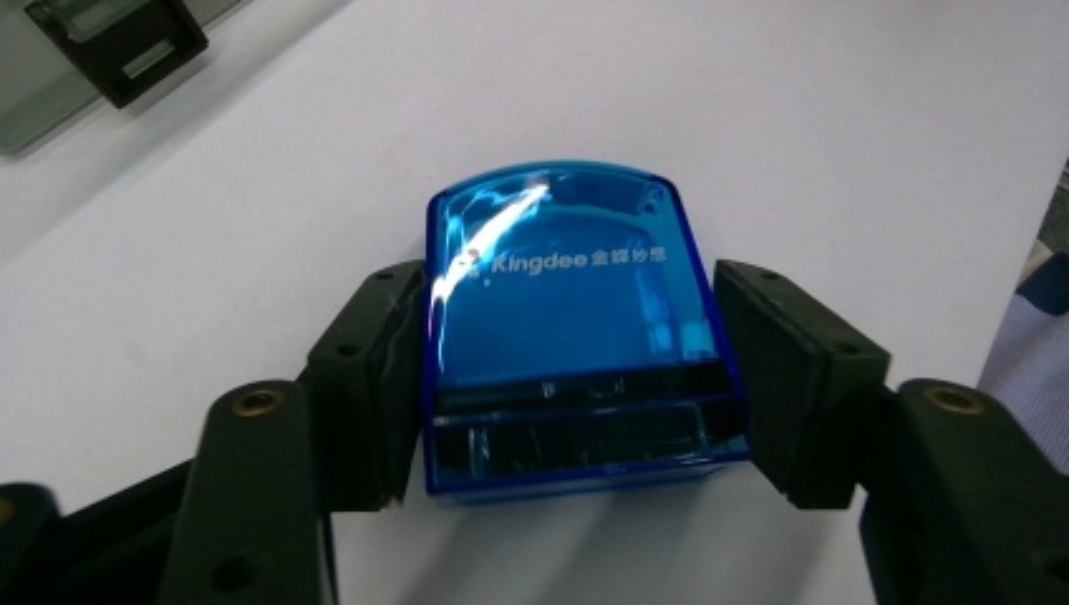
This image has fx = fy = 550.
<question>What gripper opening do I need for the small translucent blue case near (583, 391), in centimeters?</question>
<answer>4.7 centimeters.</answer>
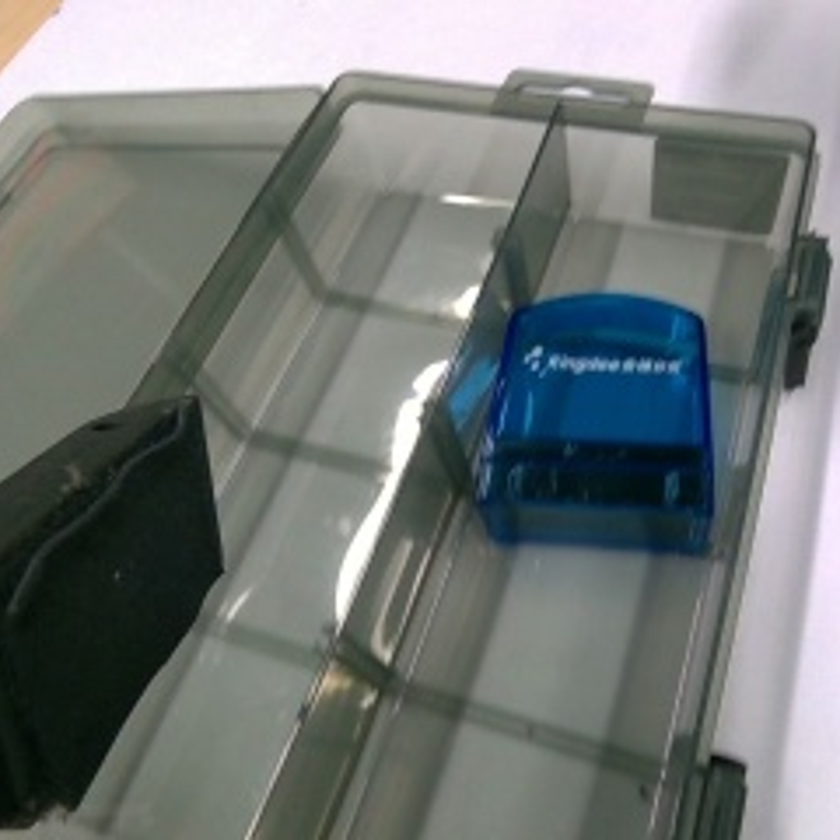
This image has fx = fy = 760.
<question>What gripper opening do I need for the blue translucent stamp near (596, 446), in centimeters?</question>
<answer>4.8 centimeters.</answer>
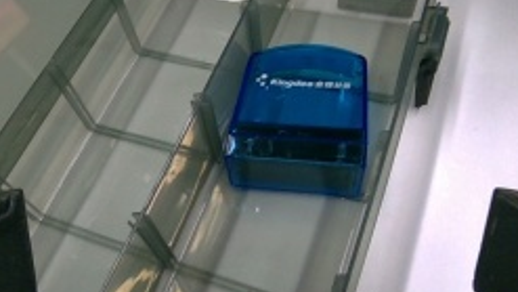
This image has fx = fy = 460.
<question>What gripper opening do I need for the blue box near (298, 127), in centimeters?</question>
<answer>4.8 centimeters.</answer>
